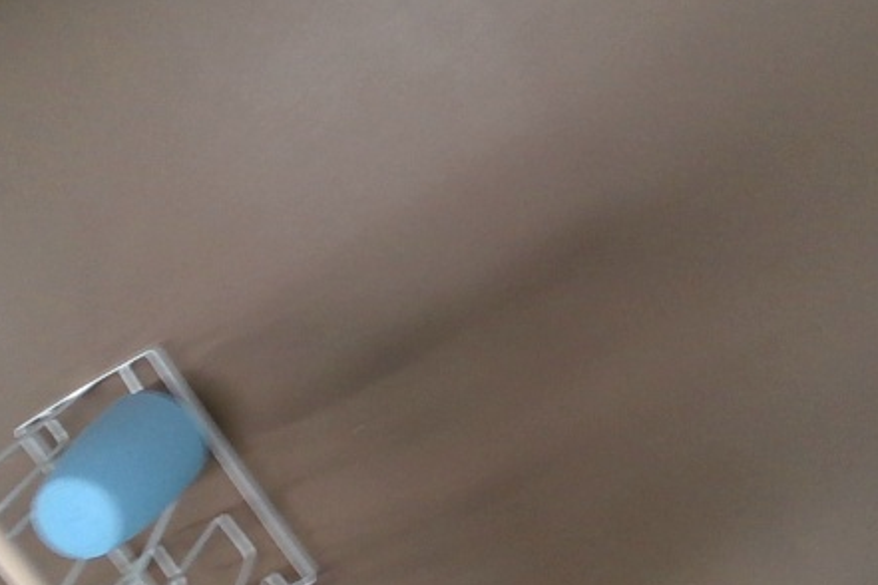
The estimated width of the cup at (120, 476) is 7.0 cm.
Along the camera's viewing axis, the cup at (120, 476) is 45.1 cm out.
